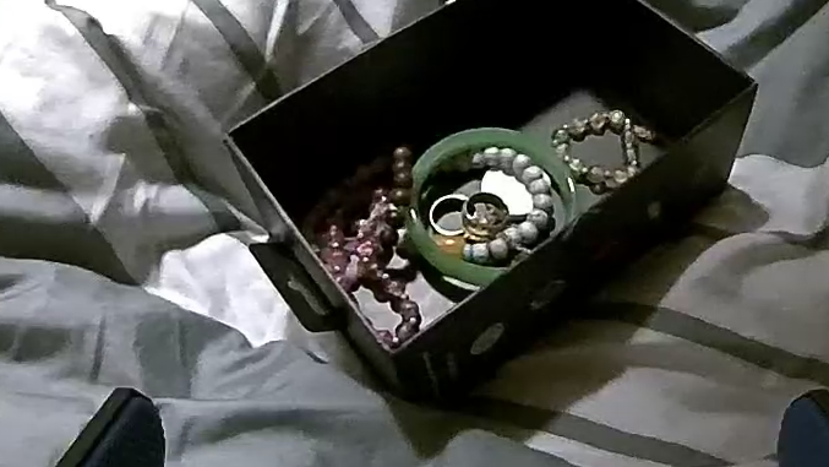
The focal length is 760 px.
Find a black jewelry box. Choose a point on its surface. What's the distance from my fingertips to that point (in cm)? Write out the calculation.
Where the fingertips would meet: pixel (480, 403), depth ≈ 12.9 cm
Black jewelry box: pixel (546, 43), depth ≈ 35.7 cm
Forward = object depth − fingertip depth = 35.7 − 12.9 = 22.8 cm
Right of the fingertips ≈ 3.3 cm
Down from the fingertips ≈ -10.9 cm
Total distance = √(forward² + right² + down²) = √(22.8² + 3.3² + (-10.9)²) = 25.5 cm
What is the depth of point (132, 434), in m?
0.090
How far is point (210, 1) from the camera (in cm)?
29.4
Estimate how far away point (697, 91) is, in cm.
30.7
